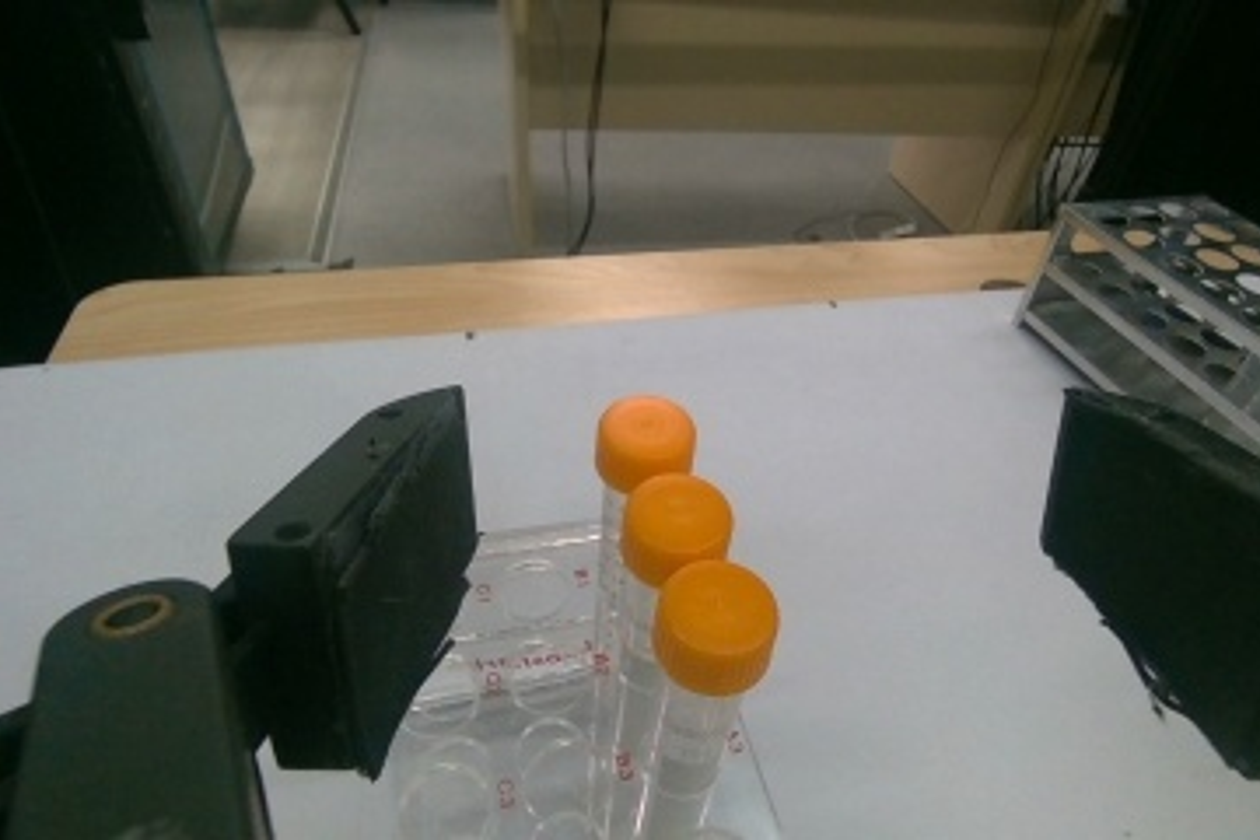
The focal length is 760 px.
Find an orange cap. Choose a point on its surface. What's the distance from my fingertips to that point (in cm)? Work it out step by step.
Where the fingertips would meet: pixel (750, 433), depth ≈ 11.2 cm
Orange cap: pixel (715, 624), depth ≈ 12.4 cm
Ahead = object depth - fingertip depth = 12.4 - 11.2 = 1.2 cm
Right of the fingertips ≈ -0.4 cm
Down from the fingertips ≈ 3.1 cm
Distance = √(ahead² + right² + down²) = √(1.2² + (-0.4)² + 3.1²) = 3.3 cm
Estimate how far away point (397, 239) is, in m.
1.78
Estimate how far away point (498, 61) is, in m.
2.80
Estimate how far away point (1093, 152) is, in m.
1.62
